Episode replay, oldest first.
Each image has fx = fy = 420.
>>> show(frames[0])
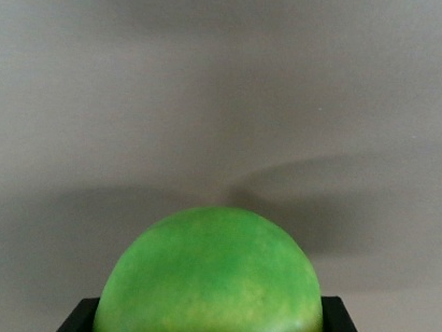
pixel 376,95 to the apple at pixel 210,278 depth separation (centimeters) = 3.5
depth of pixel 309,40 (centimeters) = 14.9
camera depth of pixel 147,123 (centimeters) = 17.4
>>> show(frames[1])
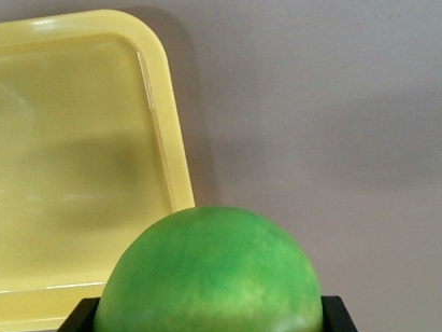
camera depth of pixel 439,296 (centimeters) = 39.3
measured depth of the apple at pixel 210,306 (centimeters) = 11.7
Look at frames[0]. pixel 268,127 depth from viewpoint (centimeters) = 16.8
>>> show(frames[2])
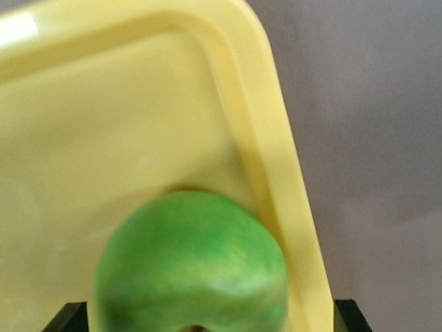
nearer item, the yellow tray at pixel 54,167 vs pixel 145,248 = pixel 145,248
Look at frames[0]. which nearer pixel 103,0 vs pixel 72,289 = pixel 103,0
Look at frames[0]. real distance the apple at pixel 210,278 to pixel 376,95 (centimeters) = 9.3
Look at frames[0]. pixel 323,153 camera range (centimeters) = 17.1
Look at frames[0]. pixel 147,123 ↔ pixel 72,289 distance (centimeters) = 11.2
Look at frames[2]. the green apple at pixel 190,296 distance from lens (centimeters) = 14.3
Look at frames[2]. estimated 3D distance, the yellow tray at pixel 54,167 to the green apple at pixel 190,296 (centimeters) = 9.6
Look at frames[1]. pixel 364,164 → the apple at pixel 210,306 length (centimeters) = 24.9
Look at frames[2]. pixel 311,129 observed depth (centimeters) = 19.1
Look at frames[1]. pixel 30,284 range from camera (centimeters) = 39.8
